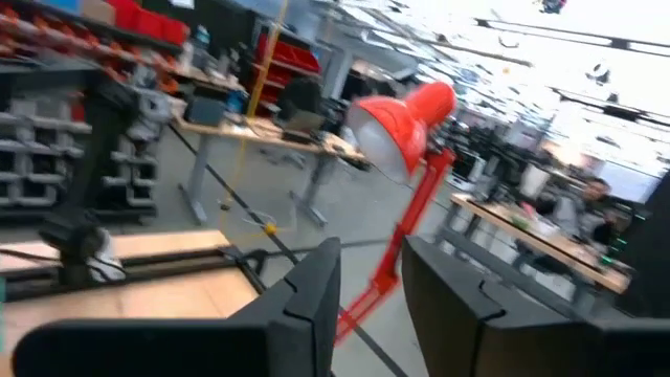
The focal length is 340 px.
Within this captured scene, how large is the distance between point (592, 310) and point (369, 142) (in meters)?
2.561

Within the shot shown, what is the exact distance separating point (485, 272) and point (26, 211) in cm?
328.2

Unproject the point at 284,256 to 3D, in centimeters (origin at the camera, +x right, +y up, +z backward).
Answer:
(-42.7, -53.3, -278.1)

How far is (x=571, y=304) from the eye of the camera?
92.68 inches

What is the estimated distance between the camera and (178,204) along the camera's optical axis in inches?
112.48

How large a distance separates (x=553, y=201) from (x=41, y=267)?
3.530m

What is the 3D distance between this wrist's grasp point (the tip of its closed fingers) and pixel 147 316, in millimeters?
739

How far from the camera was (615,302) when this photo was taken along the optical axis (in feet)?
7.095

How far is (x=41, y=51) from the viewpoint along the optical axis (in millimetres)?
1839

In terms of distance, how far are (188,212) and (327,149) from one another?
4.613 ft

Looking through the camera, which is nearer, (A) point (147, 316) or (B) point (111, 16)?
(A) point (147, 316)

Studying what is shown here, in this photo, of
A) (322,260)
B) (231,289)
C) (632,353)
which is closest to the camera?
(632,353)

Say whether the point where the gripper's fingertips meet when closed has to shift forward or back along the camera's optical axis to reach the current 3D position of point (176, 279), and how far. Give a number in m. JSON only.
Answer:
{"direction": "forward", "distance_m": 0.707}

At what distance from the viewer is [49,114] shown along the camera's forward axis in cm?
192.7

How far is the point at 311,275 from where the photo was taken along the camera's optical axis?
76 millimetres

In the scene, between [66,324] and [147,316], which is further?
[147,316]

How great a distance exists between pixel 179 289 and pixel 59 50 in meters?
1.936

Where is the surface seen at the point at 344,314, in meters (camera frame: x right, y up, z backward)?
(0.016, -0.217, -0.593)

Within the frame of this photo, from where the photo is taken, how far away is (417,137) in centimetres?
41.9

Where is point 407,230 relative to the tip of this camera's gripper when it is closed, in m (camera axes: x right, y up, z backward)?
(0.102, -0.044, -0.422)

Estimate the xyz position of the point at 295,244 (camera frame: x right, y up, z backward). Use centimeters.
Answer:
(-35.8, -47.1, -299.2)

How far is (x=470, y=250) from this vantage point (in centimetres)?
296.8

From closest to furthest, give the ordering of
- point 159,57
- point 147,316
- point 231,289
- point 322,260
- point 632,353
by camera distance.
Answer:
point 632,353 < point 322,260 < point 147,316 < point 231,289 < point 159,57

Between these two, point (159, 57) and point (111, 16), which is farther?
point (159, 57)

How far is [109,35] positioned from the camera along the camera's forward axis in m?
2.075

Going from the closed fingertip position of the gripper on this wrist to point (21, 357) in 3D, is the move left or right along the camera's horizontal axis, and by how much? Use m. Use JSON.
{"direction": "left", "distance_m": 0.044}

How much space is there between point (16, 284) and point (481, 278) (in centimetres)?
85.2
